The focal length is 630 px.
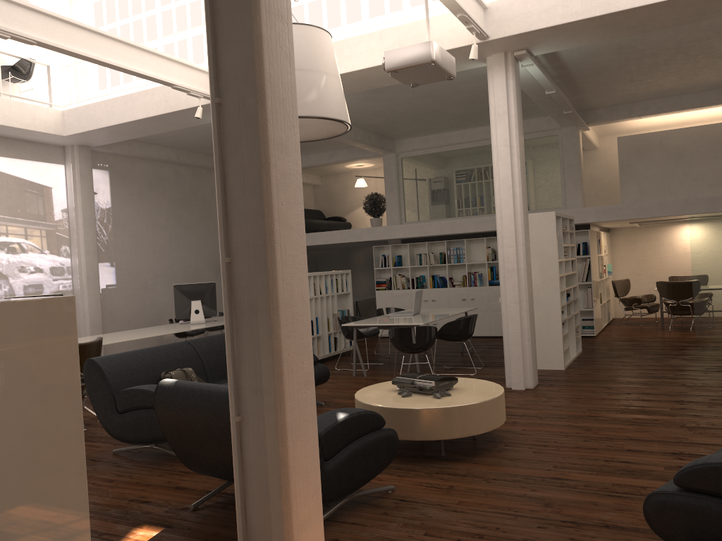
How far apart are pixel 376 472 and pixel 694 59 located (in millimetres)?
10100

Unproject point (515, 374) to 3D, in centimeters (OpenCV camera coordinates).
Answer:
(230, 155, 929)

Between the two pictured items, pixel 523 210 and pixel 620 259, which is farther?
pixel 620 259

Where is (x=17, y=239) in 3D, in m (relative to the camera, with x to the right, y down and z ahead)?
(-6.97, -0.64, 12.67)

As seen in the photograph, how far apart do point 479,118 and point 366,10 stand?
200 inches

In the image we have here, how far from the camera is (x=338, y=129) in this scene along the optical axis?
755 cm

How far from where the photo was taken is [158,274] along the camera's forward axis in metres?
16.0

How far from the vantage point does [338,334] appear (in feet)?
44.6

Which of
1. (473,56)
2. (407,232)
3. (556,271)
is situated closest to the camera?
(473,56)

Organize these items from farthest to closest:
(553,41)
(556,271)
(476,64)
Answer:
1. (556,271)
2. (476,64)
3. (553,41)

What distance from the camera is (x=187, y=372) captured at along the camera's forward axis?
770 cm

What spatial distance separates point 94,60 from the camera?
28.2ft

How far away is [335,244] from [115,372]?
10.6m

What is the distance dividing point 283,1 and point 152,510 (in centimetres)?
421

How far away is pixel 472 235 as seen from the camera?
53.0 ft

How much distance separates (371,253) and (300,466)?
1827 centimetres

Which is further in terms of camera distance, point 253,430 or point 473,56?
point 473,56

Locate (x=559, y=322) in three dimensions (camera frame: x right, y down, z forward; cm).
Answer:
(338, 88, 1065)

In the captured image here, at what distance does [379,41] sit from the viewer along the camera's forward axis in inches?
369

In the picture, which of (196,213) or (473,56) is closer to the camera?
(473,56)

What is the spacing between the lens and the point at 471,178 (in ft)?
53.4

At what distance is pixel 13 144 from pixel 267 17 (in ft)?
36.7

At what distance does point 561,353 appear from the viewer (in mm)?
10648
